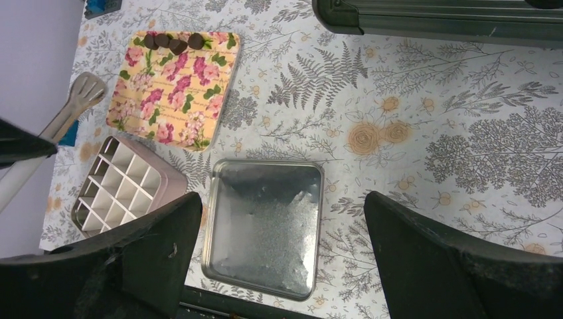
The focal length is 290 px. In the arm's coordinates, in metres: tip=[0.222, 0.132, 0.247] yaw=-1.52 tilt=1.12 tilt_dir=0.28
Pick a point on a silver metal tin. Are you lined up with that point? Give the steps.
Silver metal tin: pixel (266, 192)
Spot straight below the gripper: (367, 210)
Offset right in the picture ≈ -0.145 m
Offset up in the picture ≈ 0.029 m
Picture right, in the arm's axes = (cos(yaw), sin(yaw)) = (cos(-1.52), sin(-1.52)) = (0.051, -0.999)
Picture up, in the arm's axes = (-sin(yaw), cos(yaw)) = (0.999, 0.051)
Move = offset right × picture right + offset up × picture up = -0.145 × (0.051, -0.999) + 0.029 × (0.999, 0.051) = (0.022, 0.146) m
Target = tip + move = (0.222, 0.132) + (0.022, 0.146) = (0.244, 0.278) m
Distance to move = √(0.022² + 0.146²) = 0.148 m
Lined up (within 0.02 m)? 0.148 ≥ 0.02, so no
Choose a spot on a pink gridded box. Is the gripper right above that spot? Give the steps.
Pink gridded box: pixel (133, 183)
Spot straight below the gripper: (367, 210)
Offset right in the picture ≈ -0.366 m
Offset up in the picture ≈ 0.050 m
Picture right, in the arm's axes = (cos(yaw), sin(yaw)) = (cos(-1.52), sin(-1.52)) = (0.051, -0.999)
Picture up, in the arm's axes = (-sin(yaw), cos(yaw)) = (0.999, 0.051)
Move = offset right × picture right + offset up × picture up = -0.366 × (0.051, -0.999) + 0.050 × (0.999, 0.051) = (0.031, 0.368) m
Target = tip + move = (0.222, 0.132) + (0.031, 0.368) = (0.253, 0.500) m
Distance to move = √(0.031² + 0.368²) = 0.369 m
Lined up (within 0.02 m)? 0.369 ≥ 0.02, so no
